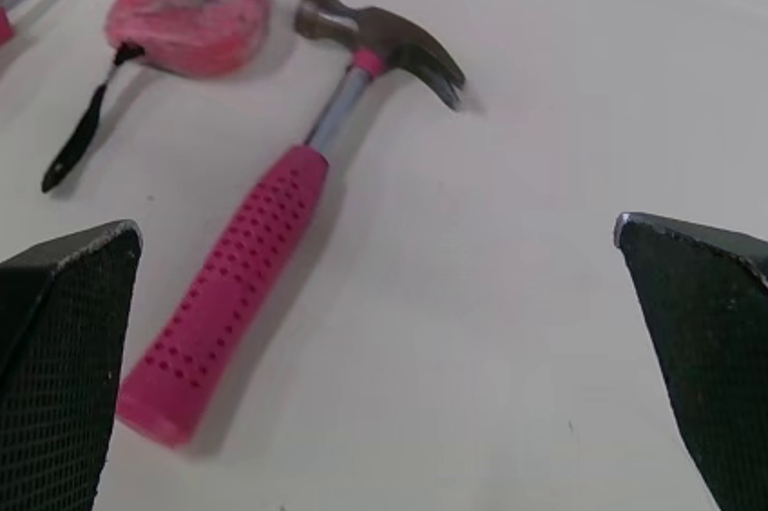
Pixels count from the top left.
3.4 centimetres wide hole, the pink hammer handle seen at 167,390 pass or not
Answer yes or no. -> Yes
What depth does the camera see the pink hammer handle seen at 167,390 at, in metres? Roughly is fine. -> 0.18
